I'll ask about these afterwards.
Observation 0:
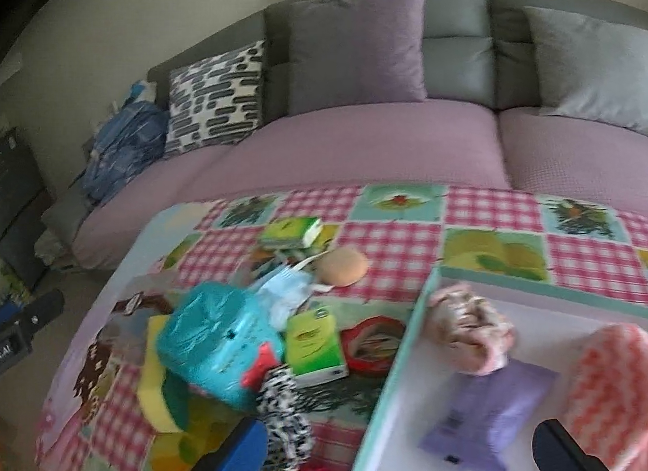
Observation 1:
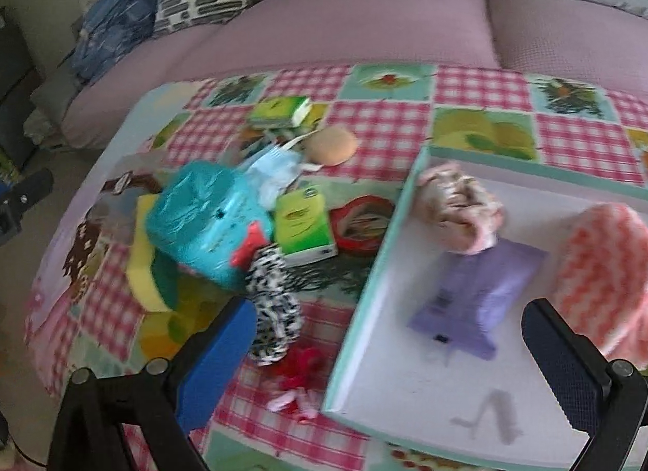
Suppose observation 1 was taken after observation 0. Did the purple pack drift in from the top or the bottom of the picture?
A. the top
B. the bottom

B

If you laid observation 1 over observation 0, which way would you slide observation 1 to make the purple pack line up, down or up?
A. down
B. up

A

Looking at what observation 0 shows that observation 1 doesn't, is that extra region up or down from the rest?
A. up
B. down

A

